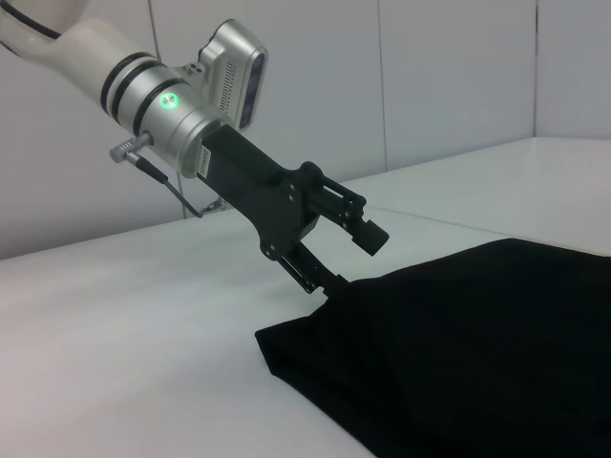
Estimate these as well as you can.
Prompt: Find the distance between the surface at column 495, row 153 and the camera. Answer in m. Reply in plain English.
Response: The surface at column 495, row 153 lies at roughly 1.120 m from the camera.

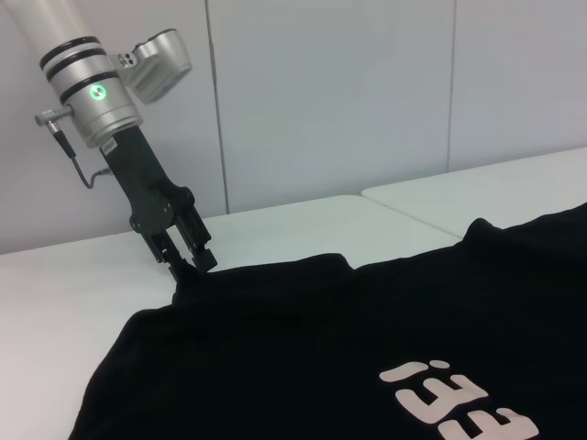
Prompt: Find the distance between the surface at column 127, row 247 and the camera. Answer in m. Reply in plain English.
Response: The surface at column 127, row 247 lies at roughly 0.678 m from the camera.

